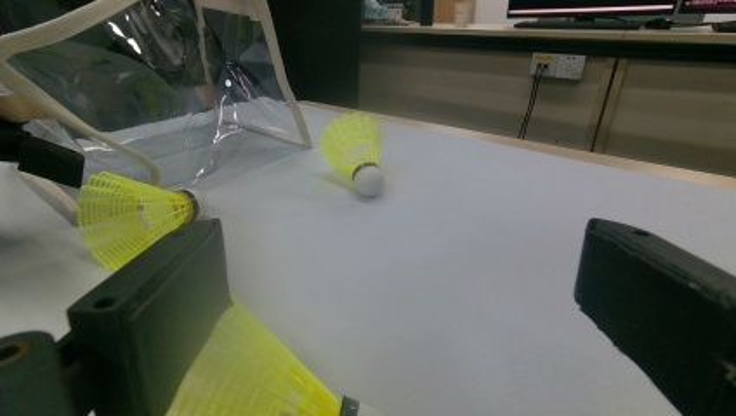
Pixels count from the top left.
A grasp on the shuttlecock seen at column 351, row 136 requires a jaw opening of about 53 mm.
